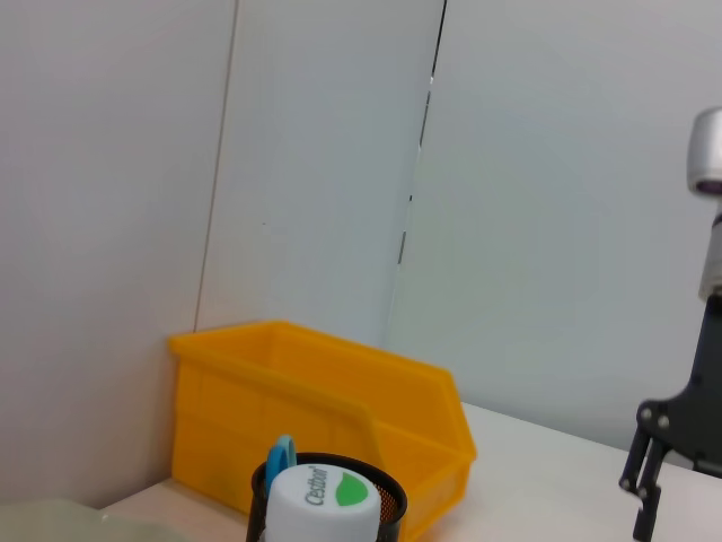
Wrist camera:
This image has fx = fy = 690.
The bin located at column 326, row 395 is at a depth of 18.2 inches.
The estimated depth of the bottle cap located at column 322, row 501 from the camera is 7.3 inches.
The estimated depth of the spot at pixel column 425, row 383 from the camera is 22.3 inches.
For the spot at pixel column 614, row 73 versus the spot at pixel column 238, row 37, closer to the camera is the spot at pixel column 238, row 37.
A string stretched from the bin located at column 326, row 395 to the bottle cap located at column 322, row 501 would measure 11.0 inches.
